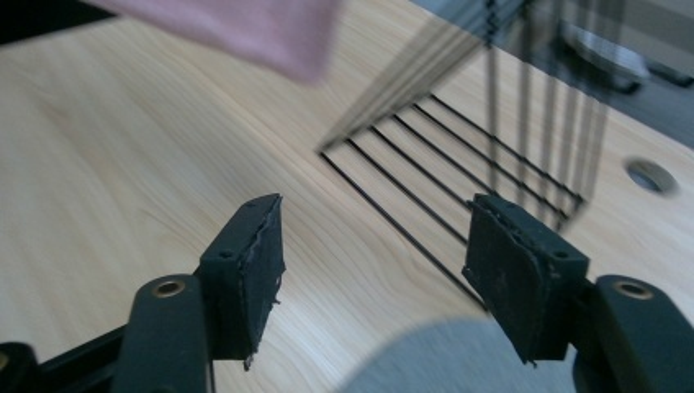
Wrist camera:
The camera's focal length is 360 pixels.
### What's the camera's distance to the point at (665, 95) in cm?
Roughly 155.8 centimeters

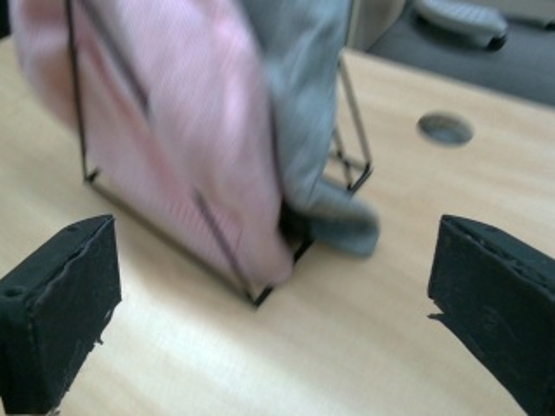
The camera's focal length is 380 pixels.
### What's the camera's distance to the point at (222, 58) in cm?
Roughly 16.3 centimeters

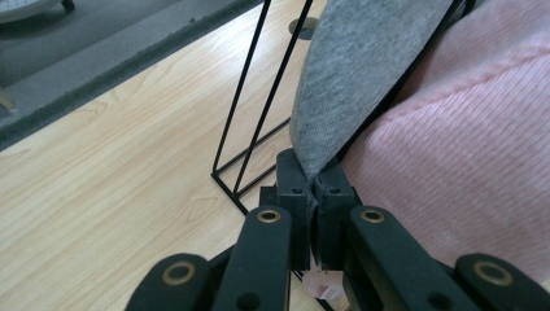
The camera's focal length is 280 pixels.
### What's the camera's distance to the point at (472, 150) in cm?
Roughly 8.4 centimeters

